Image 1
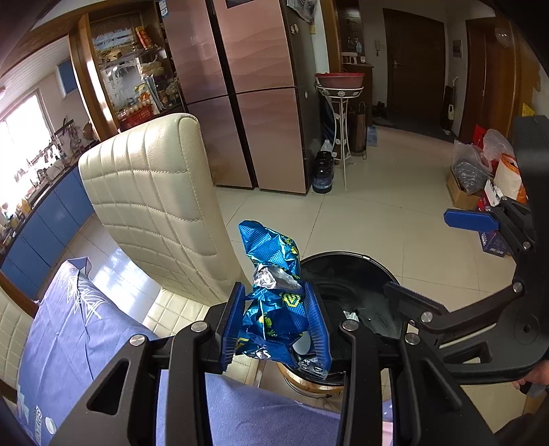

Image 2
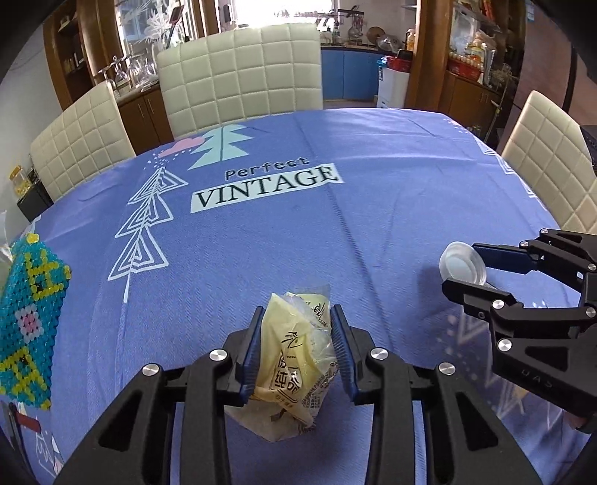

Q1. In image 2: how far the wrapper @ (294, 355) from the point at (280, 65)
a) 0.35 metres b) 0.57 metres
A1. b

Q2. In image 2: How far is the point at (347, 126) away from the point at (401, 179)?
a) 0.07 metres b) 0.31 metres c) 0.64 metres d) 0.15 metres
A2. d

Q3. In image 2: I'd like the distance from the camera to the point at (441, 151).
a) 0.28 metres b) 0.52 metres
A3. a

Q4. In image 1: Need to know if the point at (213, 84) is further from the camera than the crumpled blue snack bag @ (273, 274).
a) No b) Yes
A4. b

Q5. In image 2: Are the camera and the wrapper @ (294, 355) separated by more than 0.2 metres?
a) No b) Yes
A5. a

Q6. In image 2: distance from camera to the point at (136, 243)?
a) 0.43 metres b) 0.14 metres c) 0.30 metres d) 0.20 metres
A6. d

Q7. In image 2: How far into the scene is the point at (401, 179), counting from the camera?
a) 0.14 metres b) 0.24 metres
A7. b

